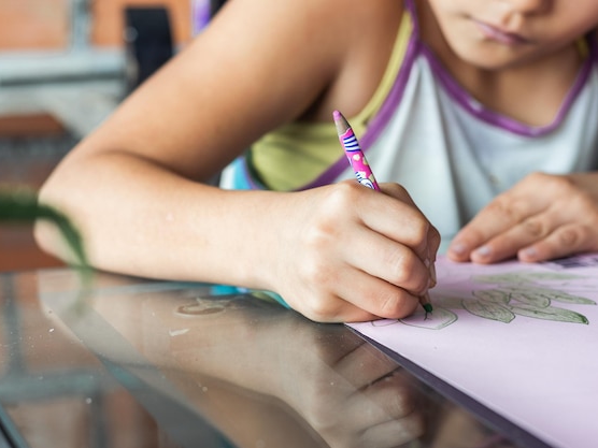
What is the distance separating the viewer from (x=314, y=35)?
0.76 meters

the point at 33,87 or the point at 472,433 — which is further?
the point at 33,87

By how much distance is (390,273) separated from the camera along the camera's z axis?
509mm

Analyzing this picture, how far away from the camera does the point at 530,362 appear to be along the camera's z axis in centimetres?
45

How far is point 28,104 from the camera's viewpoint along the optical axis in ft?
6.36

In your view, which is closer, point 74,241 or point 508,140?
point 74,241

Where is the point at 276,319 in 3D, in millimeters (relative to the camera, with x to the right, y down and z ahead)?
(-12, 54, 529)

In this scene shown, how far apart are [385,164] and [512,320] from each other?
349 millimetres

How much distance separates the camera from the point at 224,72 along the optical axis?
2.46 ft

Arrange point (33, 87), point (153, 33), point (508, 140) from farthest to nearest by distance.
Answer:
1. point (33, 87)
2. point (153, 33)
3. point (508, 140)

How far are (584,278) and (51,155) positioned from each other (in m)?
1.53

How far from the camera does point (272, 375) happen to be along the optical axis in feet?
1.41

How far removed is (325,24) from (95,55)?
6.18ft

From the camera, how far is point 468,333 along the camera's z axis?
50 cm

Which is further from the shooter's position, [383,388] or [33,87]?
[33,87]

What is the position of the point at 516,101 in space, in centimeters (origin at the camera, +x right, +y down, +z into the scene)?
(21, -12, 92)

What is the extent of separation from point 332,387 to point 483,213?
0.33 meters

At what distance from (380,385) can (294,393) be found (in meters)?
0.04

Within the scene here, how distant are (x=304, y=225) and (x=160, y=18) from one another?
1074 mm

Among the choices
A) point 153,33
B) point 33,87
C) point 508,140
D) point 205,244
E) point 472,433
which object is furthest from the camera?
point 33,87

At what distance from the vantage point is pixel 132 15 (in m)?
1.53

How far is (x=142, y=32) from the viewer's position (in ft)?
4.92

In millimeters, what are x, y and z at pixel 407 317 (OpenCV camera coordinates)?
(61, 53, 527)
